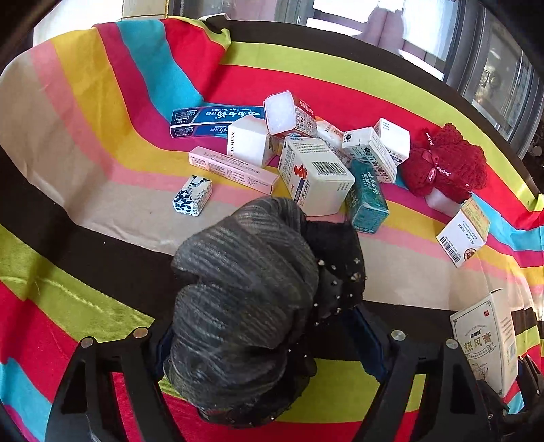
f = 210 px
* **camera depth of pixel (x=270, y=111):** 7 inches
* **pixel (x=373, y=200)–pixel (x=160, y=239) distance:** 7 inches
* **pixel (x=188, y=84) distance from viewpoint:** 8 inches
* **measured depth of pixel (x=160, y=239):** 6 inches
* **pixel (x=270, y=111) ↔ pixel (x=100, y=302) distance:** 8 inches
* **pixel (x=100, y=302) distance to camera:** 4 inches
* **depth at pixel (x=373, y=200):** 6 inches
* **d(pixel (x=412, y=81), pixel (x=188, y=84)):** 12 inches
